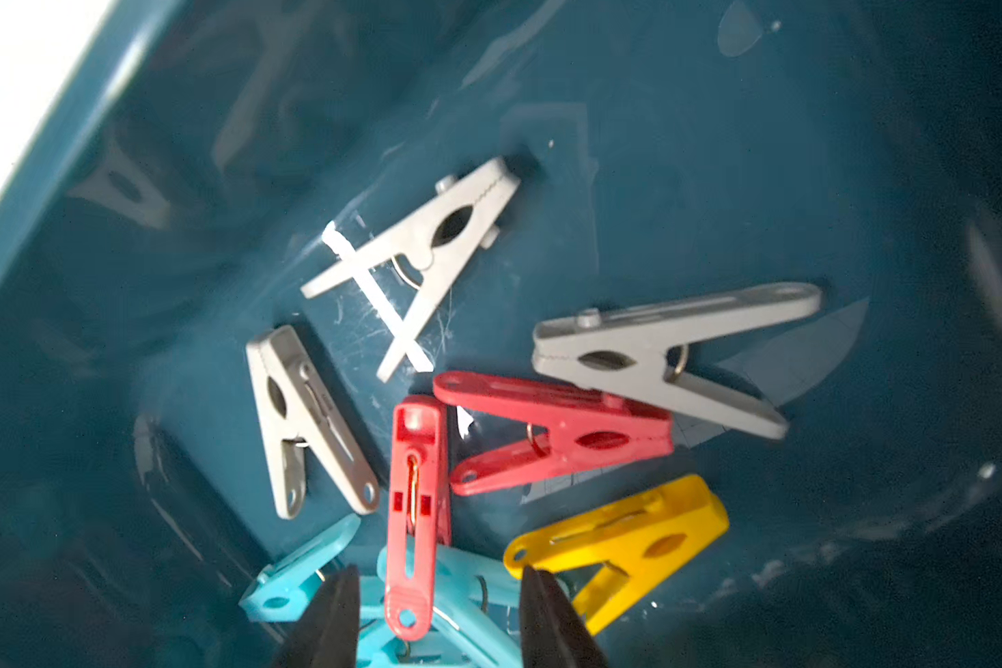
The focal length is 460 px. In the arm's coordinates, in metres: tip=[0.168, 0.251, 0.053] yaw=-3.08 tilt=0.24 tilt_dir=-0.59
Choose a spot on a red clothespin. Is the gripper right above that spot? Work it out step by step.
Red clothespin: pixel (413, 520)
Going straight down, the gripper lands at: (467, 498)
Error right in the image ≈ -0.013 m
Error up in the image ≈ -0.003 m
Image right, in the arm's axes = (cos(yaw), sin(yaw)) = (cos(-3.08), sin(-3.08)) = (-0.998, -0.062)
Image up, in the arm's axes = (-sin(yaw), cos(yaw)) = (0.062, -0.998)
Move = error right × image right + error up × image up = -0.013 × (-0.998, -0.062) + (-0.003) × (0.062, -0.998) = (0.013, 0.004) m
Target = tip + move = (0.168, 0.251) + (0.013, 0.004) = (0.181, 0.255) m
Length of the move = √(0.013² + 0.004²) = 0.014 m
Lined up (within 0.02 m)? 0.014 < 0.02, so yes
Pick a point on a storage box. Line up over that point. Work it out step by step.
Storage box: pixel (14, 281)
Going straight down, the gripper lands at: (467, 498)
Error right in the image ≈ -0.066 m
Error up in the image ≈ 0.062 m
Image right, in the arm's axes = (cos(yaw), sin(yaw)) = (cos(-3.08), sin(-3.08)) = (-0.998, -0.062)
Image up, in the arm's axes = (-sin(yaw), cos(yaw)) = (0.062, -0.998)
Move = error right × image right + error up × image up = -0.066 × (-0.998, -0.062) + 0.062 × (0.062, -0.998) = (0.070, -0.058) m
Target = tip + move = (0.168, 0.251) + (0.070, -0.058) = (0.238, 0.193) m
Length of the move = √(0.070² + (-0.058)²) = 0.091 m
Lined up before moving (within 0.02 m)? 0.091 ≥ 0.02, so no
